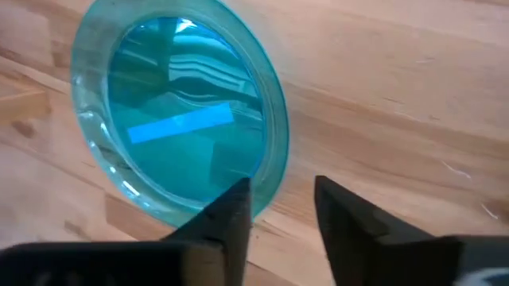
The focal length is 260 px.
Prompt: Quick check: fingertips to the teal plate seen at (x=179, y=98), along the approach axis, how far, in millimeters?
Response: 69 millimeters.

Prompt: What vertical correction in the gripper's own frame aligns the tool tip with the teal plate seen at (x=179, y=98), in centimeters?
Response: Up 2.5 centimeters.

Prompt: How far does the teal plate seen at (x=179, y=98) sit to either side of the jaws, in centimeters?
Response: Left 6.2 centimeters.

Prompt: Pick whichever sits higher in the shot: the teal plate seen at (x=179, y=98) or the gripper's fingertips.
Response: The teal plate seen at (x=179, y=98).

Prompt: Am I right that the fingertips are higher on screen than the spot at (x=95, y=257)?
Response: Yes.

